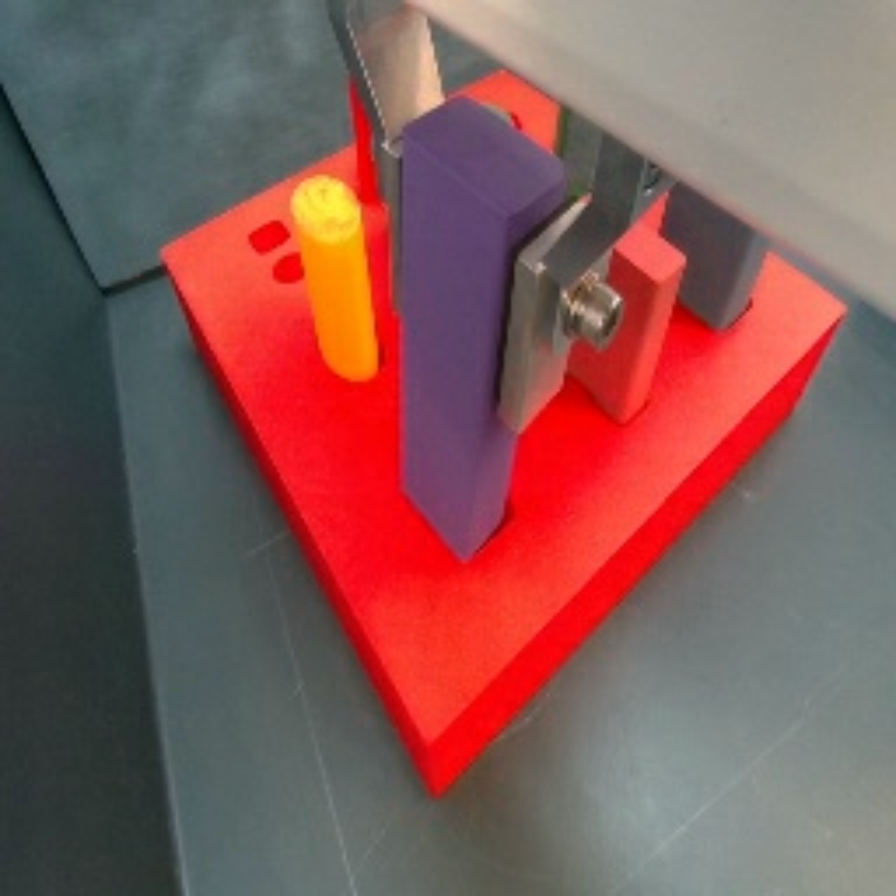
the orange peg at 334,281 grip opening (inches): 1.0
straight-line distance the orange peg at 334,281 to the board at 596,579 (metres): 0.121
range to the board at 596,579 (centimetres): 18.7
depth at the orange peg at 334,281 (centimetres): 19.7
